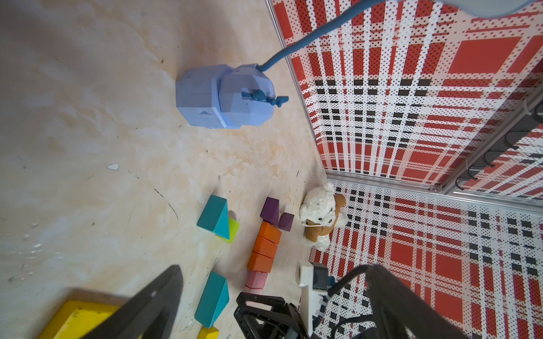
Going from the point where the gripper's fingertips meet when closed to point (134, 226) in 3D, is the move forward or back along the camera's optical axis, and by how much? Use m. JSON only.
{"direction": "forward", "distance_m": 0.086}

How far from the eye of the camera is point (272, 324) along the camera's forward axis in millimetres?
264

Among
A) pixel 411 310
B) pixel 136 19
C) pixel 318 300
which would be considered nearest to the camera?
pixel 411 310

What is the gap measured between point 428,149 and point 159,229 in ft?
2.377

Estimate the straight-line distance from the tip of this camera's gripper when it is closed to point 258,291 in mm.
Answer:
356

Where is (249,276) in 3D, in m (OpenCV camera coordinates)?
(-0.049, 0.201, 0.376)

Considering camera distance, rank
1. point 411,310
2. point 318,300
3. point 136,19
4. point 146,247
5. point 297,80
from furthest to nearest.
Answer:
point 297,80, point 318,300, point 146,247, point 136,19, point 411,310

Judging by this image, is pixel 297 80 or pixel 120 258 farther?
pixel 297 80

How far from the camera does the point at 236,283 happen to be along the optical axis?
1.131 feet

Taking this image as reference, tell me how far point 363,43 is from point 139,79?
1.343ft

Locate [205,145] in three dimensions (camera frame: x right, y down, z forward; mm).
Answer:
(-88, -26, 244)

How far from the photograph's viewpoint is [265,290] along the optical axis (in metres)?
0.458

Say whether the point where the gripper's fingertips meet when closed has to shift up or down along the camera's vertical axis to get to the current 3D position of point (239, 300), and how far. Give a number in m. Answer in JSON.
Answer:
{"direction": "down", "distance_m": 0.145}

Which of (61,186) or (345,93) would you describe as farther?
(345,93)

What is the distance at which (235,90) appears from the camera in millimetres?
165

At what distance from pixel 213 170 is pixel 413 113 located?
0.522 metres

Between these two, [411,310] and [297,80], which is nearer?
[411,310]

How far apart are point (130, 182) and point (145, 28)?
0.421 ft

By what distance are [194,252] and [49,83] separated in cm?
20.4

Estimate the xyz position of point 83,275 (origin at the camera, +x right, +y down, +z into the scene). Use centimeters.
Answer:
(-15.3, 8.1, 15.2)

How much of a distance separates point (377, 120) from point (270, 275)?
506 mm

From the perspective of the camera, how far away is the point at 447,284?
0.662 metres

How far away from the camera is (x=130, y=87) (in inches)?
6.45

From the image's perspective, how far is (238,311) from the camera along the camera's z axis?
270 mm

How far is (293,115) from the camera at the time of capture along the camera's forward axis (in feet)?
1.561

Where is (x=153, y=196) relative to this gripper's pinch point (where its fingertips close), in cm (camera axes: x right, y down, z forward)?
(-12.3, -2.3, 9.8)

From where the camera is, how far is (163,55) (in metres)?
0.184
